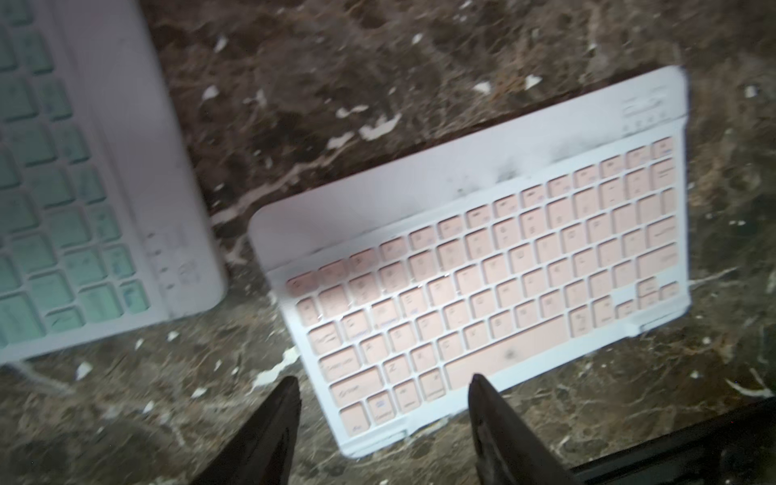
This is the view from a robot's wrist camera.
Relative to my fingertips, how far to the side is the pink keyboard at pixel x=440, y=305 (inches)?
1.4 inches to the right.

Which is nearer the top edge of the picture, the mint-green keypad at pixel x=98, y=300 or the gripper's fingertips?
The mint-green keypad at pixel x=98, y=300.

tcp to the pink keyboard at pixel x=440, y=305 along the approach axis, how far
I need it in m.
0.065 metres.

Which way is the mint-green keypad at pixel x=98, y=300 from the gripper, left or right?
Left.

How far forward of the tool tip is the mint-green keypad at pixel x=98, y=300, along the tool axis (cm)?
4.0 centimetres.

